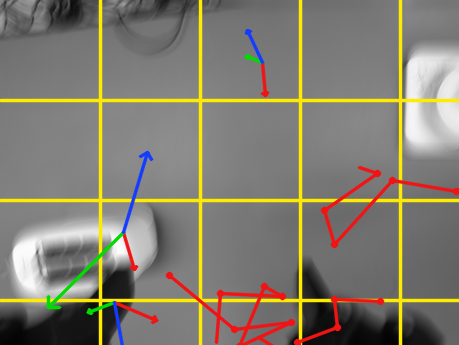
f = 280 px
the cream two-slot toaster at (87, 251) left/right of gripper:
Left.
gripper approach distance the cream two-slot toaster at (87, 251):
34.5 centimetres.
